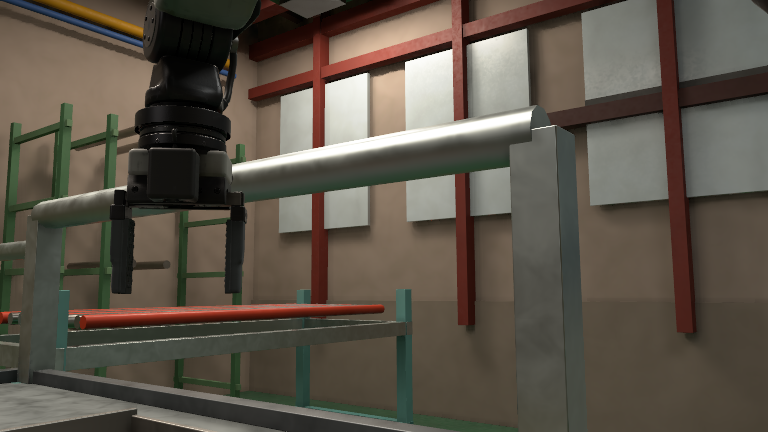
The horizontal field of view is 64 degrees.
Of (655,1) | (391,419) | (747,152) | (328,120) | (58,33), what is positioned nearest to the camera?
(391,419)

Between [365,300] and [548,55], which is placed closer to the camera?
[548,55]

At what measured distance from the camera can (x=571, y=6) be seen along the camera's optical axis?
4851mm

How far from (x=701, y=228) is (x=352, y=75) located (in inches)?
142.59

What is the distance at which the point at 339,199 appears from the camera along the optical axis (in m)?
6.222

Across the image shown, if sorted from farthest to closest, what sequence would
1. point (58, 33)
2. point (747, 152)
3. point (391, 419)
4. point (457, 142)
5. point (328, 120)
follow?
point (328, 120)
point (58, 33)
point (747, 152)
point (391, 419)
point (457, 142)

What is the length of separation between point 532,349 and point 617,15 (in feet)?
15.112

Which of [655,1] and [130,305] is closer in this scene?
[655,1]

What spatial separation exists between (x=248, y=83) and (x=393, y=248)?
9.239ft

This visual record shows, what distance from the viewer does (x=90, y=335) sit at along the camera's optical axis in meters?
3.114

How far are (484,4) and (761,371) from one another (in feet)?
11.799

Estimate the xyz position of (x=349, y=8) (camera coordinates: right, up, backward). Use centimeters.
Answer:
(-36.2, 217.8, -647.8)

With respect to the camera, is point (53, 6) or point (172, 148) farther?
point (53, 6)

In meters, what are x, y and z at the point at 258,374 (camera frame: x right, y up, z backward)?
(-1.375, -1.736, -6.759)

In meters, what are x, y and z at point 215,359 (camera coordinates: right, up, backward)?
(-1.776, -1.513, -6.505)

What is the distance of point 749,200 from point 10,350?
4.263m

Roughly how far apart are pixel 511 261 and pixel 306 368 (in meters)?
1.912

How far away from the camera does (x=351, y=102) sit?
6244 mm

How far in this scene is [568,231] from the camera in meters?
0.712

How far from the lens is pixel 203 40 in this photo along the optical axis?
0.462 metres

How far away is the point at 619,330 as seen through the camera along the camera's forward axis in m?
4.499

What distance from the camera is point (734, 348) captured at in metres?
4.050

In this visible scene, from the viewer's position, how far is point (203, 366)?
6.380m
